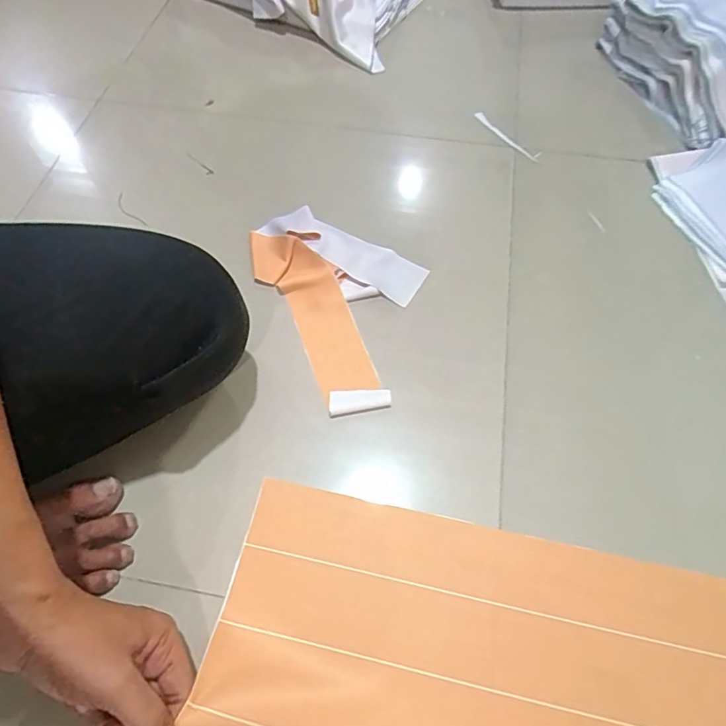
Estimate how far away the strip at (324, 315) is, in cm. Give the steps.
Opposite edges: (330, 225), (330, 416)
Actual size ≈ 21.7 cm
Size in pixels = 416 - 225 = 191 px
Focal length ≈ 500 px
Distance = focal length · actual size / size in pixels = 500 · 21.7 / 191 = 56.8 cm
